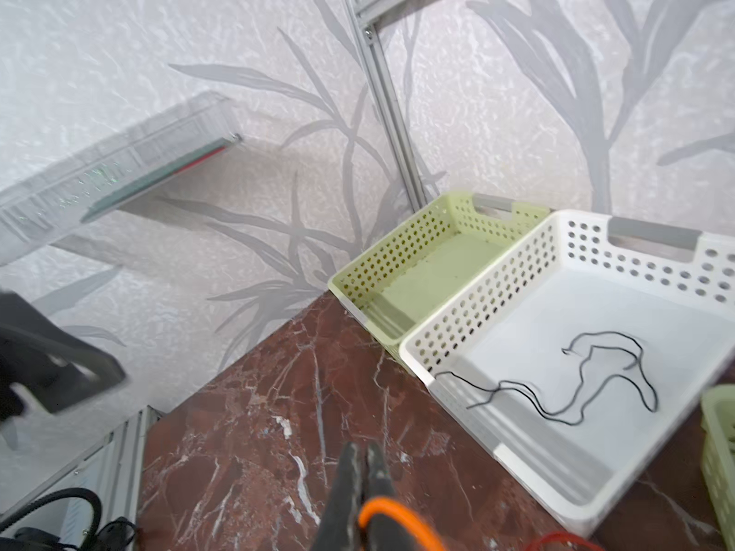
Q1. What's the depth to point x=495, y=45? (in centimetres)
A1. 43.4 cm.

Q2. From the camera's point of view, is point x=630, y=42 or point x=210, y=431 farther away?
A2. Point x=210, y=431.

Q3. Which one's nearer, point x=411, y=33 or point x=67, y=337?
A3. Point x=67, y=337.

